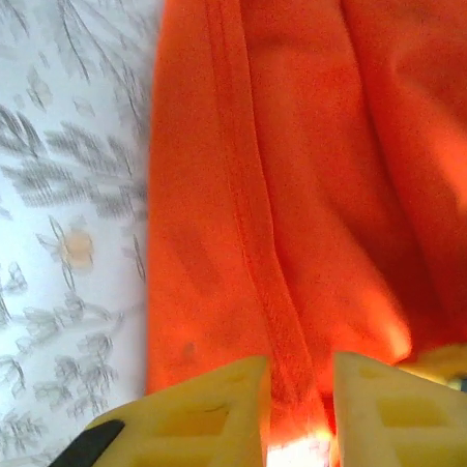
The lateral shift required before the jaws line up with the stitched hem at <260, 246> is 1.7 centimetres to the left.
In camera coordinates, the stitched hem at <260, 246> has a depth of 18.1 centimetres.
